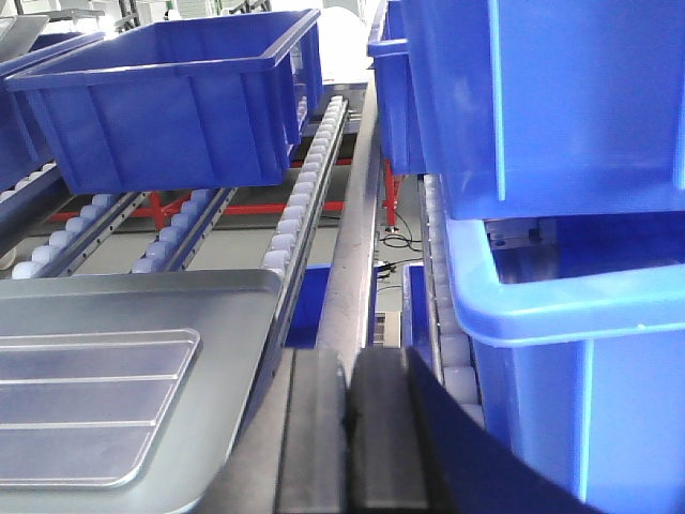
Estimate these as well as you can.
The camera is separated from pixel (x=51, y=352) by 423 mm.
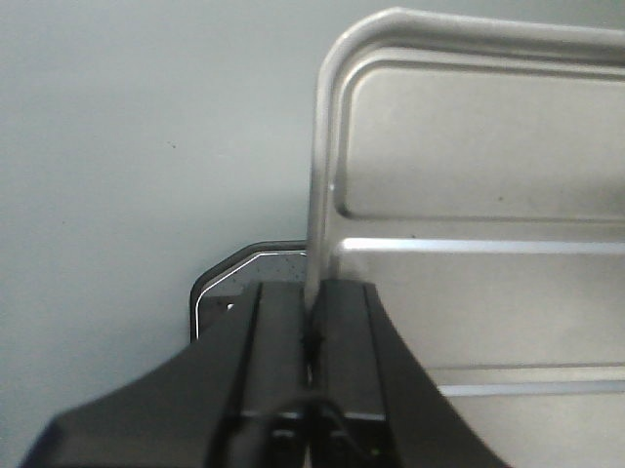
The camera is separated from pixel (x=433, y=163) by 118 mm.
